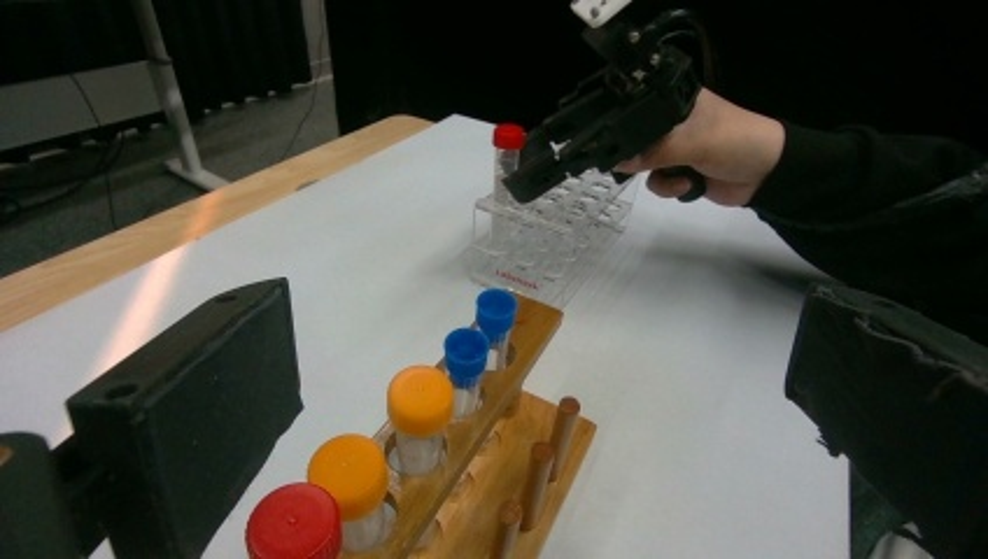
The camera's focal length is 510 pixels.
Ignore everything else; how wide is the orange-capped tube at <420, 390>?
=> 0.018m
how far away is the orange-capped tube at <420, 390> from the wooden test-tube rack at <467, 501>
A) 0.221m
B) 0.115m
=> B
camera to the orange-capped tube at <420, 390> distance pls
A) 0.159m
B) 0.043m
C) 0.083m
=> A
